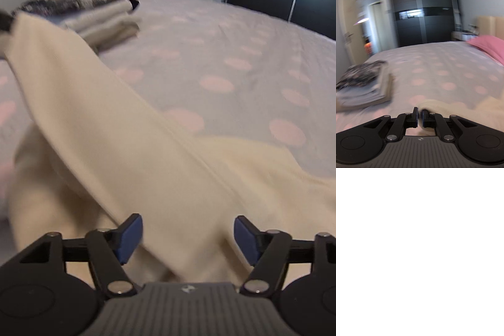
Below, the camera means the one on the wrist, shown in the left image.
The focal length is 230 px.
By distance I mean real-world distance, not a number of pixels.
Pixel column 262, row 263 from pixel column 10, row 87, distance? 60.0 cm.
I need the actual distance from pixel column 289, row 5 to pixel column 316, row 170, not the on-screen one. 230.0 cm.
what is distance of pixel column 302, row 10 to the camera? 160.9 cm.
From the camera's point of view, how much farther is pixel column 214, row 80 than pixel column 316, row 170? 15.6 cm.
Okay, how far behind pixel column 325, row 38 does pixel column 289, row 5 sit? 62.6 cm.
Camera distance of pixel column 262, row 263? 6.8 cm.
